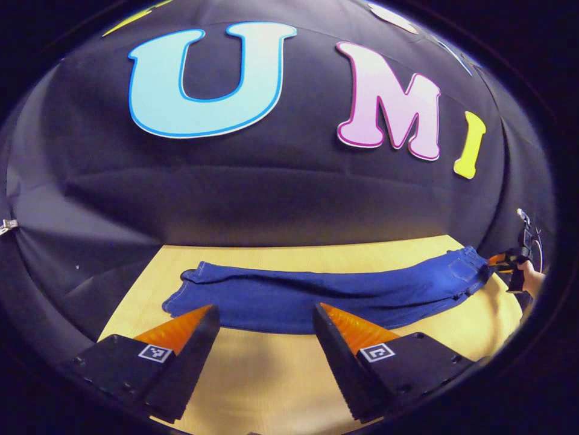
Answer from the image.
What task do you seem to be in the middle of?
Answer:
I seem to be handling or folding a pair of jeans on a table.
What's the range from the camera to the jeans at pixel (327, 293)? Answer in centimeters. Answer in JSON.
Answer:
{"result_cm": 38}
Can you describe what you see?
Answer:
My two gripper fingers point towards blue jeans laid out on a light wooden table, with another gripper at the right end of them and large colourful letters on a black cloth backdrop behind.
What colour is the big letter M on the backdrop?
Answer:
Light pink with a darker pink edge.
